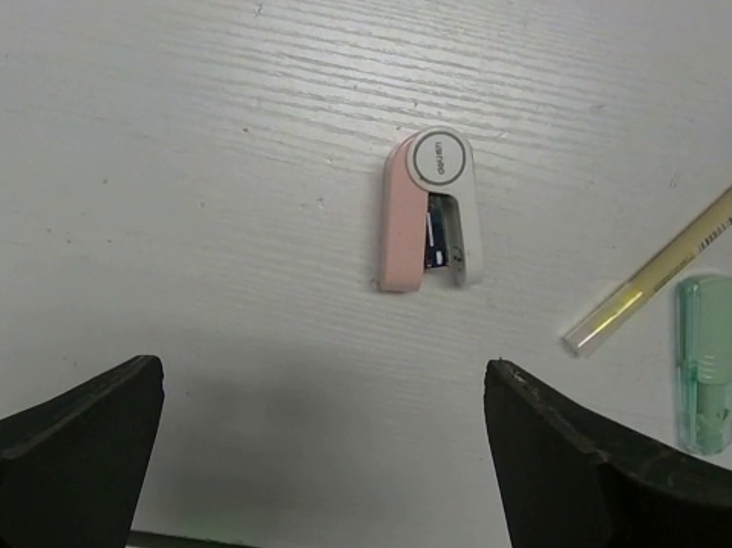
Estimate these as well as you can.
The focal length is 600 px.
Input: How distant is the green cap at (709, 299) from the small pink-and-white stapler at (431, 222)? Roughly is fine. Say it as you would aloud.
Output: five inches
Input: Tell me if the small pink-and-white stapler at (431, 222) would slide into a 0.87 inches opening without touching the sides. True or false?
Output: false
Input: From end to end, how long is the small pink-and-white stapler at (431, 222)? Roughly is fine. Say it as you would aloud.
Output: two inches
